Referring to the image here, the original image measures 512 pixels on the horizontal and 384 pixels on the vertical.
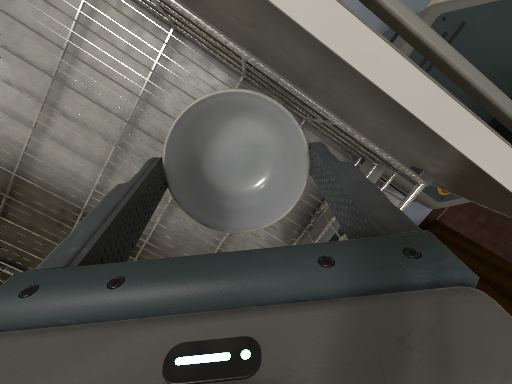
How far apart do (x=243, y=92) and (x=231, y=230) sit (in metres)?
0.107

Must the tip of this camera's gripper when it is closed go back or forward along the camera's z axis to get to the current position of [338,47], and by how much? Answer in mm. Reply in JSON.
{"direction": "back", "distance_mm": 82}

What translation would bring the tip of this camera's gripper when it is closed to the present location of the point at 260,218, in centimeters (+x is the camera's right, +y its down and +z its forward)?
(1.9, 4.5, 1.8)

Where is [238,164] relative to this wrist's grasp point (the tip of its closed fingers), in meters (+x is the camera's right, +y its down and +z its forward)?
(-0.002, -0.004, 0.042)

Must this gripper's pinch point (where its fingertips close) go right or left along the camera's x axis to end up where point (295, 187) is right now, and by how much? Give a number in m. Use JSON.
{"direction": "right", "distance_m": 0.047}

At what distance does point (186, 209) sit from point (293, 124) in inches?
4.19

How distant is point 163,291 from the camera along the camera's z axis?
6.8 centimetres

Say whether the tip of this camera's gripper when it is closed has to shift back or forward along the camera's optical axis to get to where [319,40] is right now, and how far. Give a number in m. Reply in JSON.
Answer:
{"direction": "back", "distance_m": 0.083}

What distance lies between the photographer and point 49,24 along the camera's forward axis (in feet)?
1.076

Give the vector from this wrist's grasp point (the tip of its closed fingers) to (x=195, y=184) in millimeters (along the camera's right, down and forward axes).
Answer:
(-40, 15, 28)

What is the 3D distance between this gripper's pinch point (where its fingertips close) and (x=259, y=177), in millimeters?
48

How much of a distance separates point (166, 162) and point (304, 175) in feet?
0.350

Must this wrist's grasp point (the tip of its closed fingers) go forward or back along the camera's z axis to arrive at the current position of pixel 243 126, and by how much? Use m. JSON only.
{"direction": "forward", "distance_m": 0.029}

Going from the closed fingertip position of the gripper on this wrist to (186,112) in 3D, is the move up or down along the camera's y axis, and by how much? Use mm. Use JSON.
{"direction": "up", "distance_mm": 35}

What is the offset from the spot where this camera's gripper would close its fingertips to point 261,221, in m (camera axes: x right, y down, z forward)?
(0.019, 0.047, 0.015)

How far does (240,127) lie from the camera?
0.236 meters

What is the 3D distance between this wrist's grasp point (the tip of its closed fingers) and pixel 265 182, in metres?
0.051

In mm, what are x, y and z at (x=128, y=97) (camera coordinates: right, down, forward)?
(-175, -129, 357)

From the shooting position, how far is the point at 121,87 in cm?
35.3

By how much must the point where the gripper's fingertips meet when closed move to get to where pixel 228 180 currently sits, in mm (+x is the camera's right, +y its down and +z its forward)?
(-12, 11, 44)
